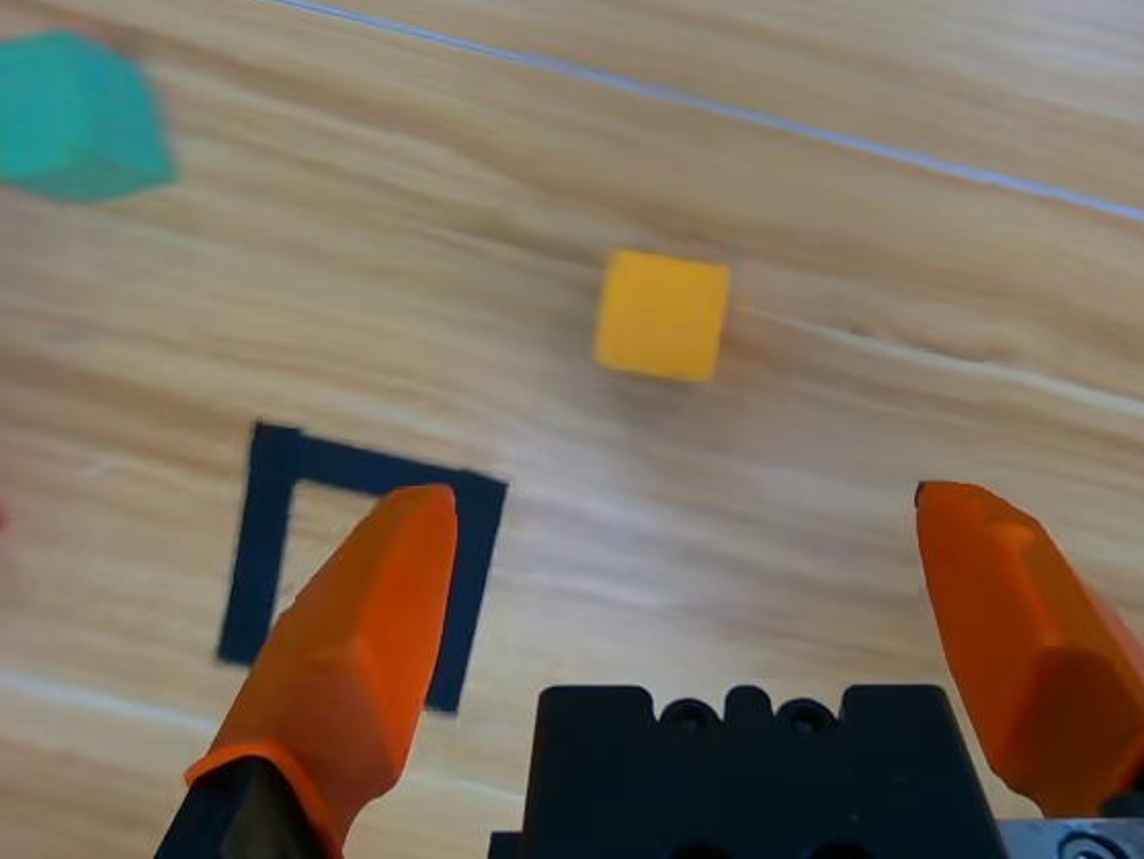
Quick one: is the yellow cube under 4 in wide? (yes/no)
Yes
